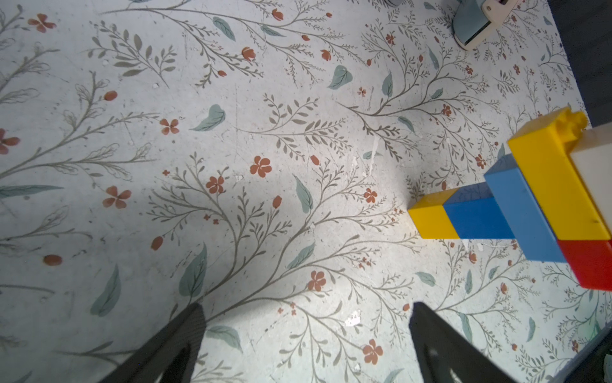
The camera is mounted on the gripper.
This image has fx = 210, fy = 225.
Q: Is the spot at pixel (183, 116) nearer the camera than the spot at pixel (147, 264) is?
[A] Yes
[B] No
A: B
Q: I'm trying to tell which is farther from the camera, the spot at pixel (503, 267) or the spot at pixel (319, 147).
[A] the spot at pixel (319, 147)
[B] the spot at pixel (503, 267)
A: B
Q: Please report the distance between the lens and the spot at pixel (117, 192).
[A] 13.5cm
[B] 25.7cm
A: A
Q: How far off is the spot at pixel (477, 55) from whoever took this picture?
[A] 31.6cm
[B] 15.4cm
A: A
Q: please estimate depth for the spot at pixel (263, 96)
[A] 18.2cm
[B] 9.3cm
[C] 4.8cm
A: A
